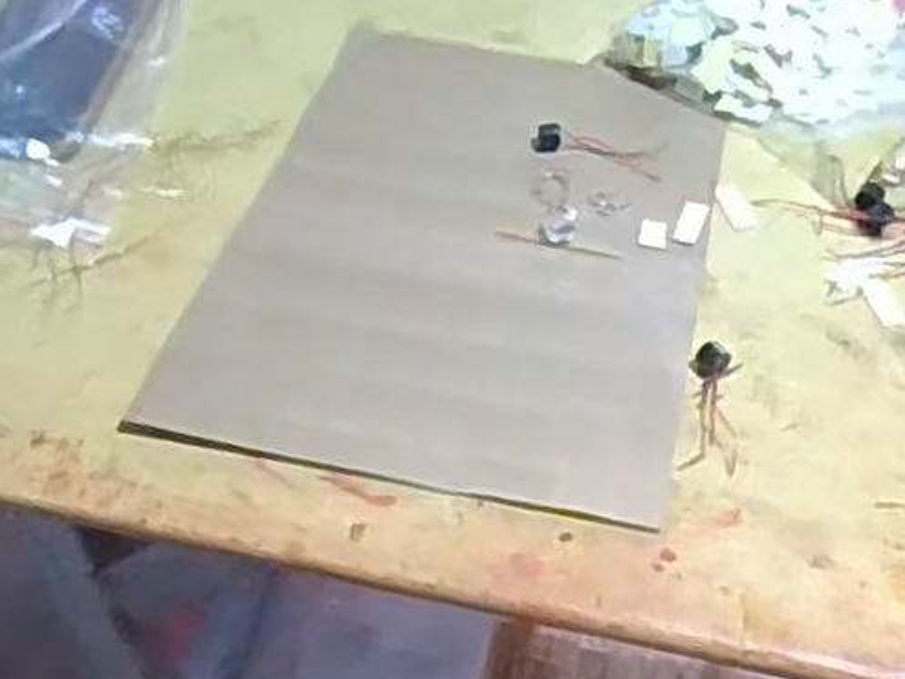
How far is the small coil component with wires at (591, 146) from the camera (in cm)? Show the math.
Opposite edges: (530, 146), (659, 176)
Physical size ~ 6.4 cm
Size in pixels = sqrt((659 - 530)**2 + (176 - 146)**2) = 132 px
Focal length ~ 1200 px
Distance = focal length * physical size / size in pixels = 1200 * 6.4 / 132 = 58.2 cm
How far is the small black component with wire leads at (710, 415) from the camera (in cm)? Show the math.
Opposite edges: (713, 340), (697, 463)
Physical size ~ 4.9 cm
Size in pixels = sqrt((713 - 697)**2 + (463 - 340)**2) = 124 px
Distance = focal length * physical size / size in pixels = 1200 * 4.9 / 124 = 47.4 cm
